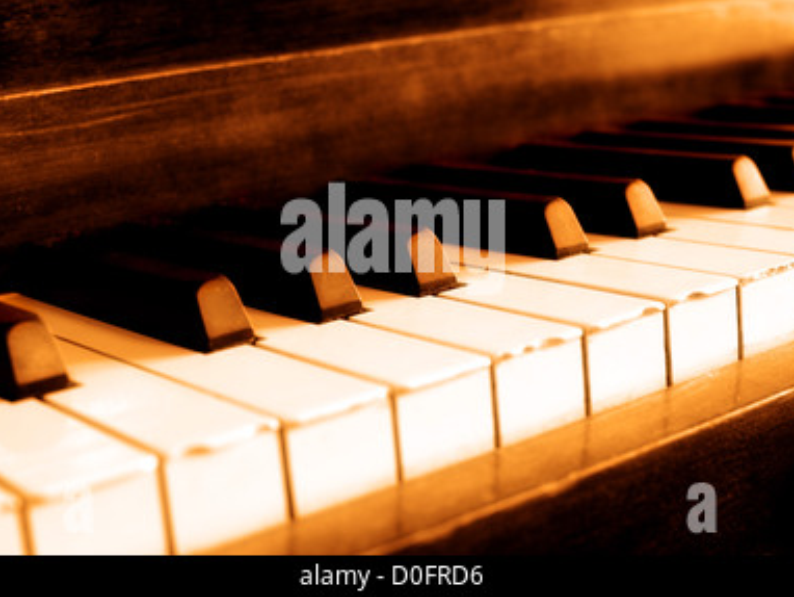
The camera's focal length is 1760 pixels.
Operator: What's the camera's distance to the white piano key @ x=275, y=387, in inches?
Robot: 13.9 in
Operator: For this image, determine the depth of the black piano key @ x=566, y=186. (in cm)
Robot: 46.5 cm
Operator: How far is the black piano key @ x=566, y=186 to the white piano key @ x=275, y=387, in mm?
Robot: 139 mm
